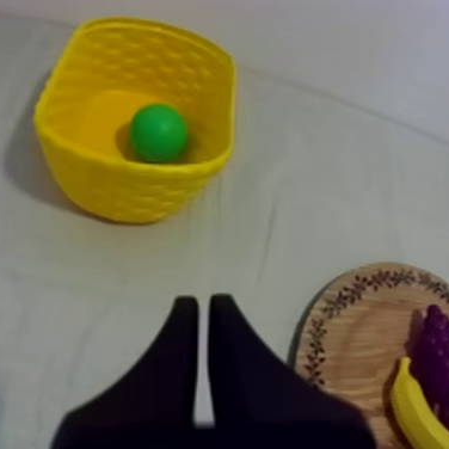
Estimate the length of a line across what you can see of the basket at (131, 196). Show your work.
Real size ≈ 20.1 cm
Edges: (33, 117), (233, 125)
Size in the image = √((233 − 33)² + (125 − 117)²) = 200 px
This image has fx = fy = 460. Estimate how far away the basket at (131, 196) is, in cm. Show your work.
Distance from the camera = focal length × real size / size in the image = 460 × 20.1 / 200 = 46.2 cm
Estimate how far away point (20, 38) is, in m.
0.655
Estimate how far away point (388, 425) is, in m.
0.431
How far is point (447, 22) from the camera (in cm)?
56.4
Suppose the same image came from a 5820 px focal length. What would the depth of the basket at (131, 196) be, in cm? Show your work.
Distance from the camera = focal length × real size / size in the image = 5820 × 20.1 / 200 = 584.9 cm
